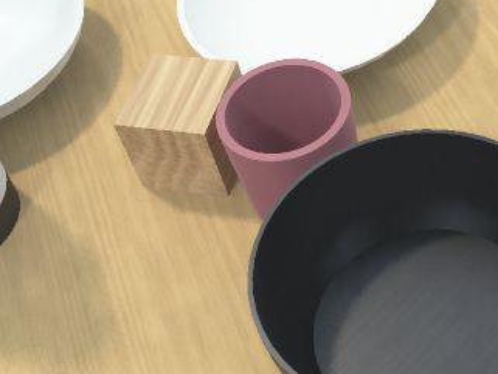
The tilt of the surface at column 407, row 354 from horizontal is 0 degrees.
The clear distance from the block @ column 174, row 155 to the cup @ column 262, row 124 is 0.5 centimetres.
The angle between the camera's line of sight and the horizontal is 49 degrees.
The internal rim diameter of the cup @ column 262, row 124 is 4.3 centimetres.
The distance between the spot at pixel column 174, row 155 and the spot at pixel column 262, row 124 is 3.6 centimetres.
